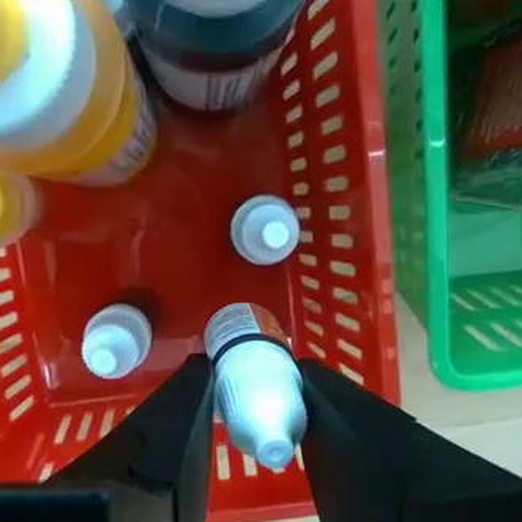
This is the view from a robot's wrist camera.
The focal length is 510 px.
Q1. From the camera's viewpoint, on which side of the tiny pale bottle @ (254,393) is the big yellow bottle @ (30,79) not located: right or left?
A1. right

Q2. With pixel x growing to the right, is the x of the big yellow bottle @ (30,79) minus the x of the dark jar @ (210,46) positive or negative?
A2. negative

